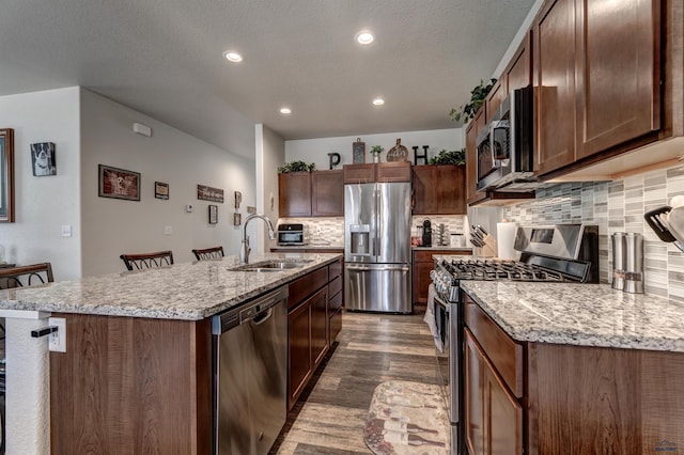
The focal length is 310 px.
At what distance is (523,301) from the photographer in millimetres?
1134

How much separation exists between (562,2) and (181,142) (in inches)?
202

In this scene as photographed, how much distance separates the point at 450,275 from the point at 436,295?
0.30 metres

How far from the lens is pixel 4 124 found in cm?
358

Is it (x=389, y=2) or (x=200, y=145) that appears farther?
(x=200, y=145)

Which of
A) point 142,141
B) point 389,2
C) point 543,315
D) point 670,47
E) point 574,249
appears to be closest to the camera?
point 670,47

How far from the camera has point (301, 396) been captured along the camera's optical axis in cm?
224

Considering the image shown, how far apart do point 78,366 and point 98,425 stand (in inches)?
9.0

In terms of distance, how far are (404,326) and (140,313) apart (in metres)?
3.21

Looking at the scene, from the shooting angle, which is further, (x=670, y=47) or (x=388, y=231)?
(x=388, y=231)

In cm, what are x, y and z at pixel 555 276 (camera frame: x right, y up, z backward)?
(113, -26, -165)

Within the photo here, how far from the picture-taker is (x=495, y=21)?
233 cm

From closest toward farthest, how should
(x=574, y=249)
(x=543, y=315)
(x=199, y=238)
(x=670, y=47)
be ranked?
(x=670, y=47) → (x=543, y=315) → (x=574, y=249) → (x=199, y=238)

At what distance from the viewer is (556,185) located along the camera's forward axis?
1906mm

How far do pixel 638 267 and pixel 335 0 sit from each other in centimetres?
225

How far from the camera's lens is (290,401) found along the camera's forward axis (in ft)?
6.02

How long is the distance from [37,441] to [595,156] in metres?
2.28

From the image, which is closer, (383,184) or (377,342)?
(377,342)

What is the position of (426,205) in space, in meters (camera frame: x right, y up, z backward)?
(1.27, 0.33, -4.69)

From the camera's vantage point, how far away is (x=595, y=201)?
1.55 metres

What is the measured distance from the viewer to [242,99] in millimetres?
3742

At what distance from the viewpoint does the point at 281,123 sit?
4.58 m

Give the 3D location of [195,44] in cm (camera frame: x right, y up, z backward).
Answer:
(-122, 152, -260)
